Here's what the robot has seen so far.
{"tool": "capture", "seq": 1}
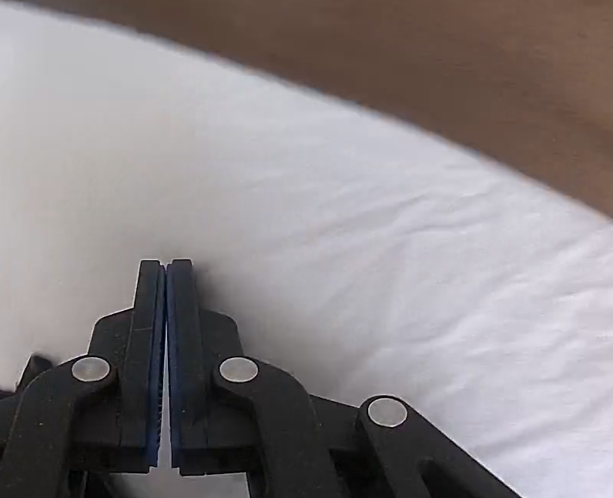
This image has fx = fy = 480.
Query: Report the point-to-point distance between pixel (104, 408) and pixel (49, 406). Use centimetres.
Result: about 1 cm
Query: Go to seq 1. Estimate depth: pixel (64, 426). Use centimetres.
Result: about 6 cm
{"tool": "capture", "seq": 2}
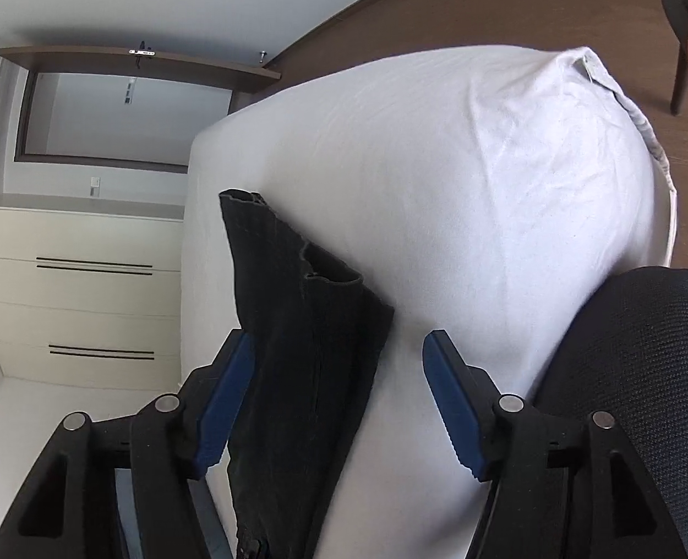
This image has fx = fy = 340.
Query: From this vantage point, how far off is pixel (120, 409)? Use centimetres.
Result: about 267 cm
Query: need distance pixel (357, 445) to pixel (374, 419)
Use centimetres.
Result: about 4 cm
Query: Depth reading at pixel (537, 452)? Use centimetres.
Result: about 6 cm
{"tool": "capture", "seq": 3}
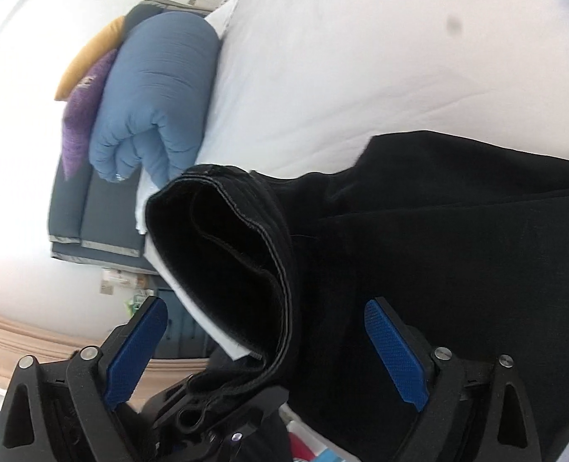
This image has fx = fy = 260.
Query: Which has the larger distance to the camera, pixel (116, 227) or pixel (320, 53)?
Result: pixel (116, 227)
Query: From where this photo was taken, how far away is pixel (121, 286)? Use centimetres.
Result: about 186 cm
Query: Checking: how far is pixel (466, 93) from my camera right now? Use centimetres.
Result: about 17 cm
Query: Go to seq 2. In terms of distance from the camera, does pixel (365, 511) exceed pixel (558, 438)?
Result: yes
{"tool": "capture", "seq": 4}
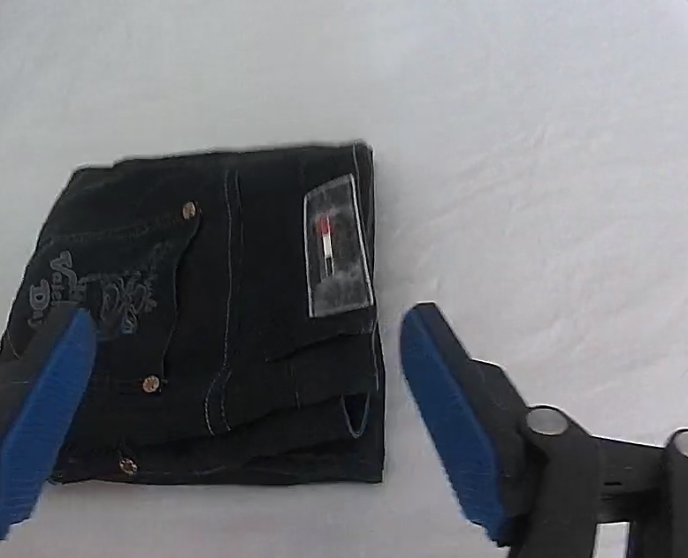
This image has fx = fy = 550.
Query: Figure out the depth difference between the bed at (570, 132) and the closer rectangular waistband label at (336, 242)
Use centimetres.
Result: about 7 cm
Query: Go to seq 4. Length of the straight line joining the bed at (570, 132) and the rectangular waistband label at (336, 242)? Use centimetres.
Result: about 21 cm
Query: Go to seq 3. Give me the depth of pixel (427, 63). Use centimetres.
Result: about 20 cm
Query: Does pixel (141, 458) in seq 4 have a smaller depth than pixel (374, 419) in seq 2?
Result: no
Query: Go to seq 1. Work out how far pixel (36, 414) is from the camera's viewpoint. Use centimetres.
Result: about 6 cm
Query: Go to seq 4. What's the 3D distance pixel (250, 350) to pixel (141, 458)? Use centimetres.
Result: about 9 cm
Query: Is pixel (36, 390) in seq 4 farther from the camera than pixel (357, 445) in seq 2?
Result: no
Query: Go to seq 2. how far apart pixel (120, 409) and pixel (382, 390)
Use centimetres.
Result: about 356 cm
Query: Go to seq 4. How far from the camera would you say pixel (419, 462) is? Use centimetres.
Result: about 28 cm
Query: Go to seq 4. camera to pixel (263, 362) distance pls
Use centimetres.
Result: about 28 cm
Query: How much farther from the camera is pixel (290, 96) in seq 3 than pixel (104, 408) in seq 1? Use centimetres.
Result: 35 cm
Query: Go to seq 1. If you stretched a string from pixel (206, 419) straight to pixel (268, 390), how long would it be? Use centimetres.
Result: about 1 cm
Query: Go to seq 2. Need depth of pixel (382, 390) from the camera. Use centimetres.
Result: about 23 cm
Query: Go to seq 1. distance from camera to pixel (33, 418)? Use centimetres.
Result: about 6 cm
